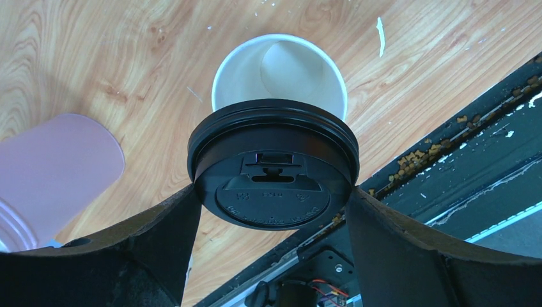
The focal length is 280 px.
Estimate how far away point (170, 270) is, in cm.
9.9
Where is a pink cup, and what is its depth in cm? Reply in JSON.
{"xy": [57, 163], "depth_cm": 27.4}
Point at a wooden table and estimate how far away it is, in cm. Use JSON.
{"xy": [96, 57], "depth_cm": 29.5}
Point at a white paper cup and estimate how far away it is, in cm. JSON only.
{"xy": [279, 70], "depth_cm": 27.4}
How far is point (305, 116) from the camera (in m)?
0.111
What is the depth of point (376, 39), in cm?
25.2
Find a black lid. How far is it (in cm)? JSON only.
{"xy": [273, 171], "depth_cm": 12.1}
